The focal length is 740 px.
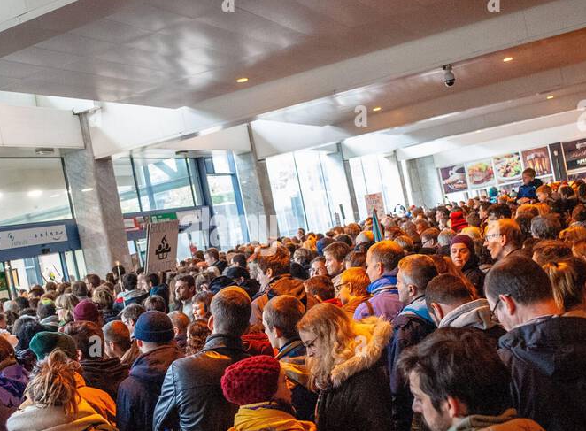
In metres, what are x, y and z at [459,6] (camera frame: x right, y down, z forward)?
(2.59, -3.26, 12.17)

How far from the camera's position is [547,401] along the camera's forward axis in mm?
2786

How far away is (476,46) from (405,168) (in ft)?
93.2

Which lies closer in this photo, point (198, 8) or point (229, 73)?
point (198, 8)

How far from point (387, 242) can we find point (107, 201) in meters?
14.3

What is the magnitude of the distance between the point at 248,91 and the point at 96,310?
9.64 meters

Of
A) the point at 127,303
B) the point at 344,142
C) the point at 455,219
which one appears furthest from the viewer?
the point at 344,142

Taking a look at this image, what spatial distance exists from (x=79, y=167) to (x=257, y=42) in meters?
8.52

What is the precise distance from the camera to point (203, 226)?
82.8 ft

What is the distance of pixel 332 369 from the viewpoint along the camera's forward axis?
334 centimetres

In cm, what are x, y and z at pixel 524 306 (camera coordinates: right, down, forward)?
(94, 38, 309)

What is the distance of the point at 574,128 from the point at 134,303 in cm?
3731

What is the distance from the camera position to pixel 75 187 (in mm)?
19084

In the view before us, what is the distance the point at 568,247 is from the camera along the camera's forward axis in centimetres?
452

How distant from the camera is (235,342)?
3.95m

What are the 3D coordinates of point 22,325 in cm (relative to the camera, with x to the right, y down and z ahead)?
(-230, 93, 606)

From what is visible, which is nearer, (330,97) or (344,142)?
(330,97)

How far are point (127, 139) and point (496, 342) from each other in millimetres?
15923

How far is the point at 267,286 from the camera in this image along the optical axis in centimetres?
692

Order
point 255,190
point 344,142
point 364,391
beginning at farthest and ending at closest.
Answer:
point 344,142
point 255,190
point 364,391

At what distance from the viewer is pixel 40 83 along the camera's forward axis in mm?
12320

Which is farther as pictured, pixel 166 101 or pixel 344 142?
pixel 344 142

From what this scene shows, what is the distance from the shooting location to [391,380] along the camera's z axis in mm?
3647
